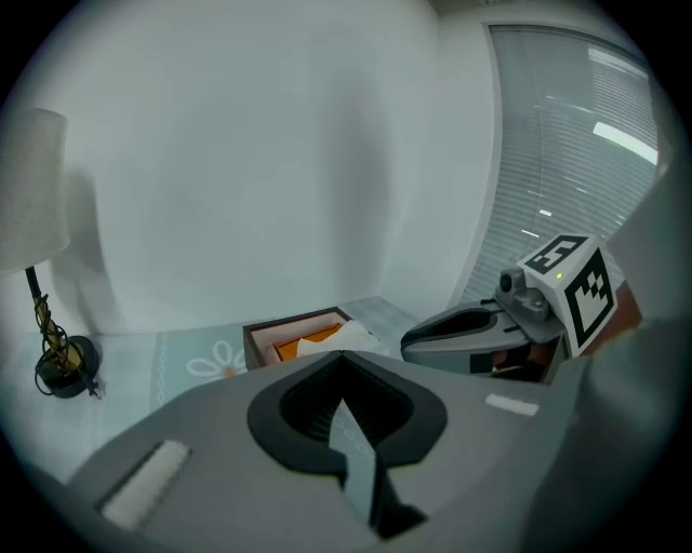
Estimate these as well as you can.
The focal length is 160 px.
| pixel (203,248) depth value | 24 centimetres |
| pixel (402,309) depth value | 65 centimetres |
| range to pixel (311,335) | 28 centimetres |
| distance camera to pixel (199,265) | 24 centimetres |
